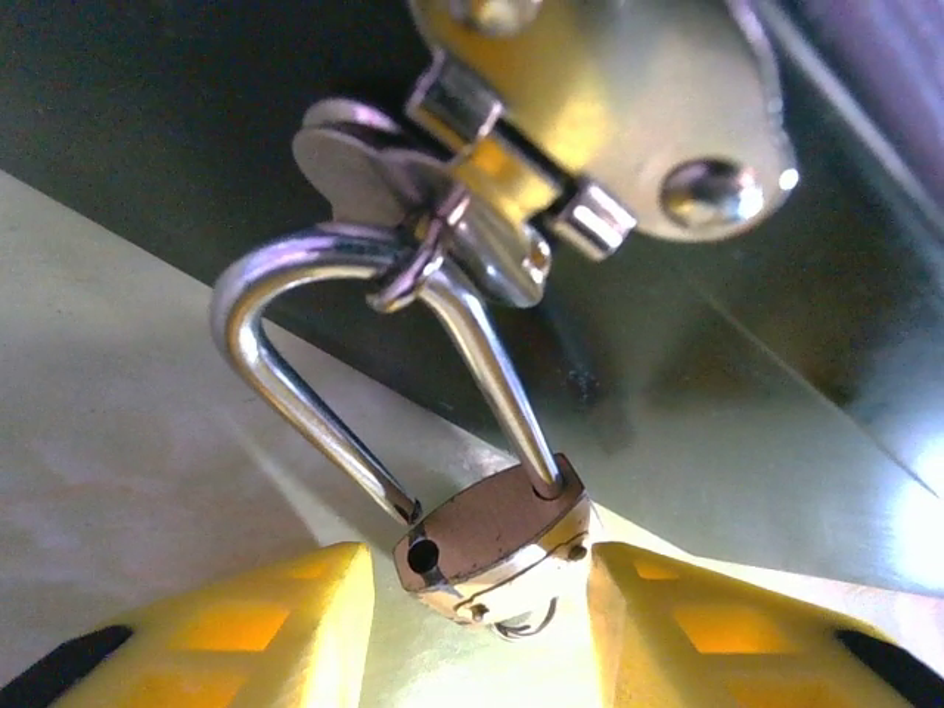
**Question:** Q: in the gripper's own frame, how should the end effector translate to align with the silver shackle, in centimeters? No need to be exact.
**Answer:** 1 left; 5 up

